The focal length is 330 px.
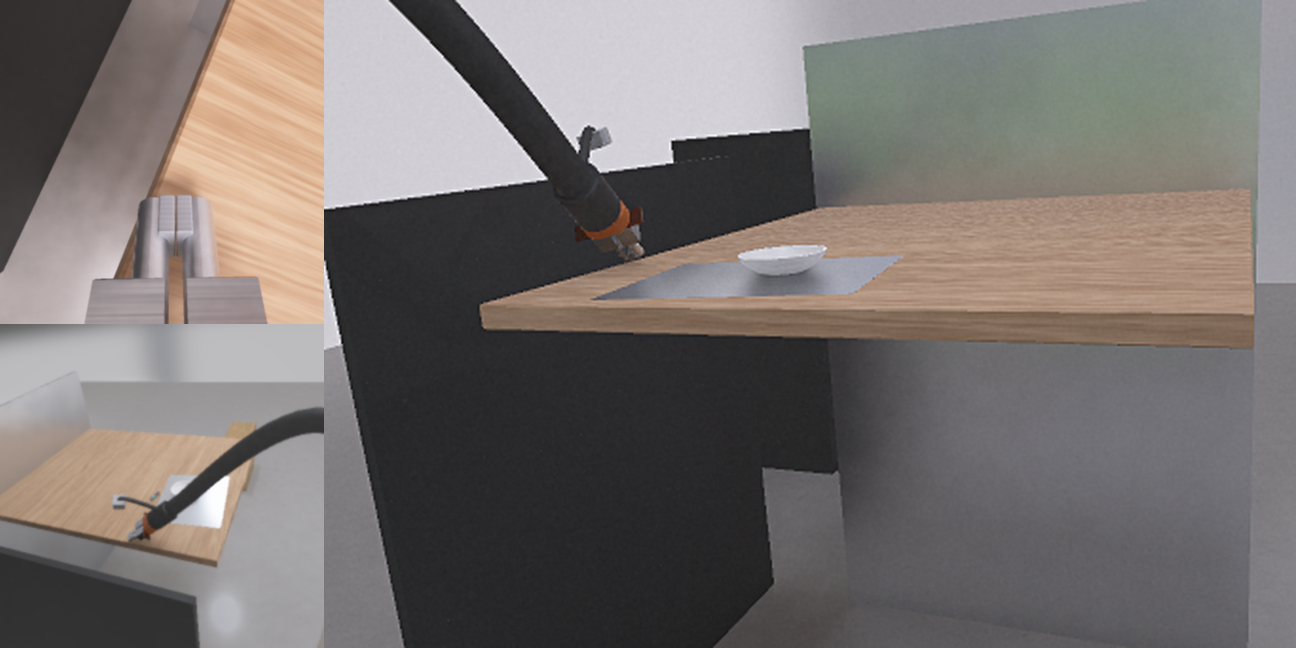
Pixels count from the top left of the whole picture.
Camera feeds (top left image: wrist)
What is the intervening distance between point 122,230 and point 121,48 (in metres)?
0.588

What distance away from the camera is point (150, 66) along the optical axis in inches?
43.49

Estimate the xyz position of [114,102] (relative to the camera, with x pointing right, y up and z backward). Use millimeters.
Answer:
(-152, 190, -1071)

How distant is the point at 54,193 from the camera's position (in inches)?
39.71

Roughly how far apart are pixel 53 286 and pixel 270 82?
970 mm

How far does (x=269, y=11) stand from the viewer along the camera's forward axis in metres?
0.181

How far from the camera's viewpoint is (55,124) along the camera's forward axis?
835 mm

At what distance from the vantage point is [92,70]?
0.986 m

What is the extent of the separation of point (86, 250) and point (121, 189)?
206mm

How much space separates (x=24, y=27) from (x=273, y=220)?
43.7 centimetres

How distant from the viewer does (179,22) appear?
3.745 feet

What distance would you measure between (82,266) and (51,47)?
652 mm

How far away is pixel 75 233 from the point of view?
1003 mm

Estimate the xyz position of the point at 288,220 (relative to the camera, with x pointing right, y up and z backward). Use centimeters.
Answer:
(6.5, -3.0, -16.8)

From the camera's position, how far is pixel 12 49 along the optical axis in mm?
454

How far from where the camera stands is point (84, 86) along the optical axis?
38.07 inches

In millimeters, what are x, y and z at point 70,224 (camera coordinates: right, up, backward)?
(-272, -185, -1005)
